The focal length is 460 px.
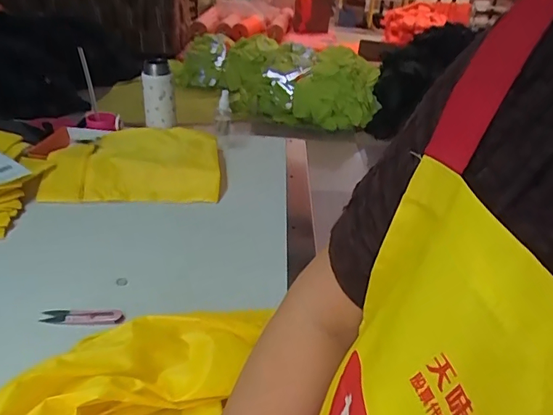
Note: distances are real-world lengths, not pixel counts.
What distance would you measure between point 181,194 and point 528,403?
2.506 feet

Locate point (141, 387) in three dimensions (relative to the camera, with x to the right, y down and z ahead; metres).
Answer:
(-0.127, 0.168, 0.432)

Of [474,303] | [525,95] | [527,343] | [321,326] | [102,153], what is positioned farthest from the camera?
[102,153]

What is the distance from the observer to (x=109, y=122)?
1068 millimetres

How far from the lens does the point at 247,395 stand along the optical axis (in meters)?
0.358

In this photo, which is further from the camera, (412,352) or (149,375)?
(149,375)

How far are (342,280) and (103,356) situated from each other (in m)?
0.258

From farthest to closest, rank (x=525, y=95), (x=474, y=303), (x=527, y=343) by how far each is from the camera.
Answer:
(x=525, y=95), (x=474, y=303), (x=527, y=343)

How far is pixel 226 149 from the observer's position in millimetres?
1111

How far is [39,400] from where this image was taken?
406mm

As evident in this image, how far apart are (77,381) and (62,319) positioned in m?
0.187

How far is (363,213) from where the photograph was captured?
30.8 cm

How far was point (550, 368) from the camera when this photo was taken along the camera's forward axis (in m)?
0.159

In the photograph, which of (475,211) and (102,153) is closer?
(475,211)

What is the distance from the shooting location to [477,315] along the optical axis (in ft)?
0.633

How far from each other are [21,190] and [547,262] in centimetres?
83.8

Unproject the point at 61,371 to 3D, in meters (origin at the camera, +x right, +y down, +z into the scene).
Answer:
(-0.197, 0.151, 0.422)

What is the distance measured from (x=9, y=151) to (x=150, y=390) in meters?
0.740

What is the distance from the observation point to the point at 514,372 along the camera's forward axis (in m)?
0.169

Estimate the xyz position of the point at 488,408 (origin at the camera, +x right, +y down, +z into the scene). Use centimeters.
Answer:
(7.8, 7.4, 17.0)

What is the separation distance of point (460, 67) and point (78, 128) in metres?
0.944

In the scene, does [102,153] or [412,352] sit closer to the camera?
[412,352]

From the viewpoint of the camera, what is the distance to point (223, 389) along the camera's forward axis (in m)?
0.451
